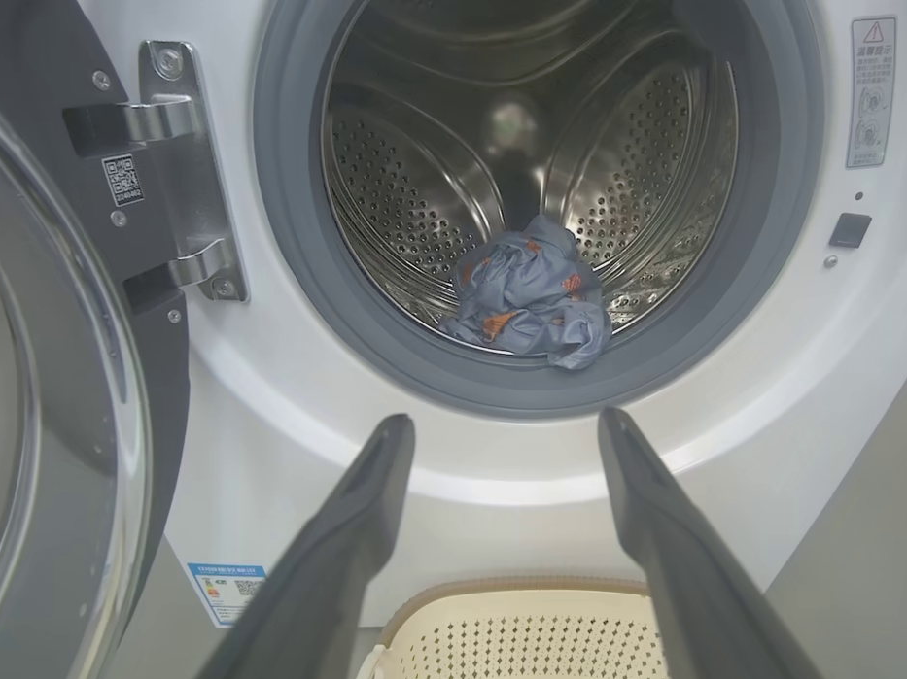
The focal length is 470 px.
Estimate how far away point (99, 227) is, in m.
0.19
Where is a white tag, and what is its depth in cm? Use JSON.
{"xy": [122, 181], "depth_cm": 20.0}
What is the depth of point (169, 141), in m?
0.23
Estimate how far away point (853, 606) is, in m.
0.54
